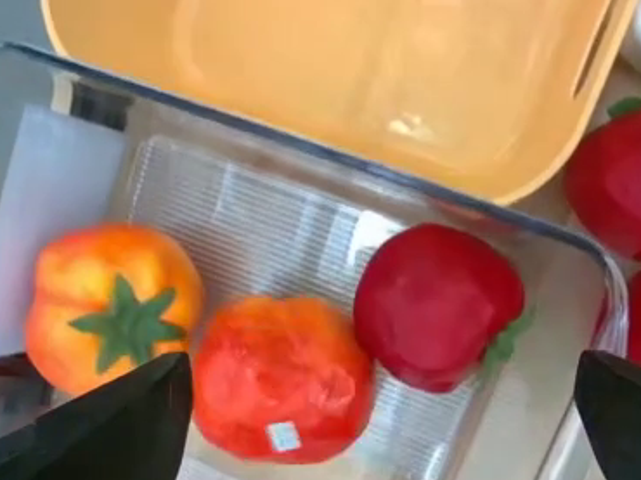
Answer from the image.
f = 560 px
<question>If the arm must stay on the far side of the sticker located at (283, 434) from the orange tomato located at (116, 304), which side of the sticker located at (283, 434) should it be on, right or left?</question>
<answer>right</answer>
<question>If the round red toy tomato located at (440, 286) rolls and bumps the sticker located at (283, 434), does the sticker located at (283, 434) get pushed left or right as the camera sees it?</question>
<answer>left</answer>
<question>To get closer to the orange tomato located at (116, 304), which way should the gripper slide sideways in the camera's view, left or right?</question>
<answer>left</answer>
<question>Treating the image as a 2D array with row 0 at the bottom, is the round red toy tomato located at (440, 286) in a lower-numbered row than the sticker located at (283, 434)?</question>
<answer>no</answer>
